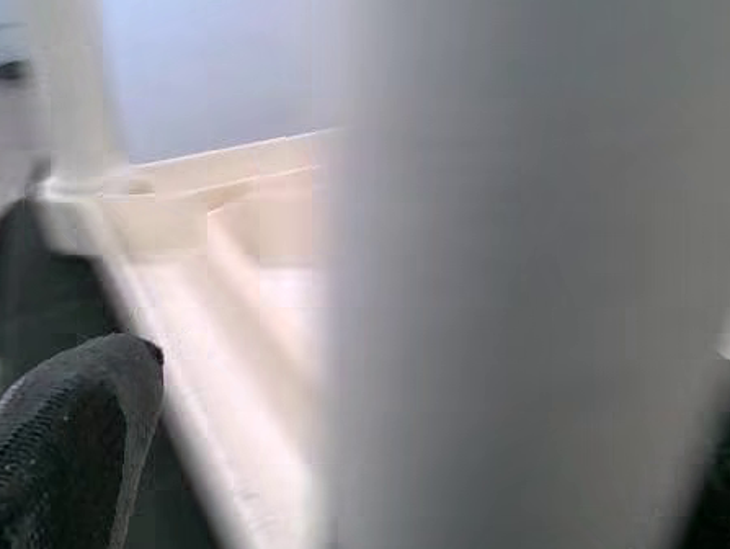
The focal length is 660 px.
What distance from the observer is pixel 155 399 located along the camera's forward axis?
89mm

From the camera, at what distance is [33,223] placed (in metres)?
0.35

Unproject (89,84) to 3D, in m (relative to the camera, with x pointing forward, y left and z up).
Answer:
(0.355, 0.154, 0.106)

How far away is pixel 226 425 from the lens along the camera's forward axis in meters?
0.20

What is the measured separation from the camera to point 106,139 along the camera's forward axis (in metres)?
0.36

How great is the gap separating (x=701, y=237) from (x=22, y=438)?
2.57 inches

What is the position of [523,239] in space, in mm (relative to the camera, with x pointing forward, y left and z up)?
(54, -13, 3)

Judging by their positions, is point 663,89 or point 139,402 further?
point 139,402

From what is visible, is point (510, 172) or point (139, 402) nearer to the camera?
point (510, 172)

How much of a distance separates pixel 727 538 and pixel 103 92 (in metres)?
0.37

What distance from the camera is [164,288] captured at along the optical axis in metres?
0.28

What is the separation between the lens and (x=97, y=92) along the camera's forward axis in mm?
358

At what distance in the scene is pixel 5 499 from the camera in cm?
5.9

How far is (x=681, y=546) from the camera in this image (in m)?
0.07

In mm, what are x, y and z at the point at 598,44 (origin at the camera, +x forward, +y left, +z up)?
(45, -16, 15)

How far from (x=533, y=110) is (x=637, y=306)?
0.02m

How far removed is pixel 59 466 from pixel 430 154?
1.88 inches

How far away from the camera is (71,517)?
66 mm

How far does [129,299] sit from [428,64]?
0.810ft
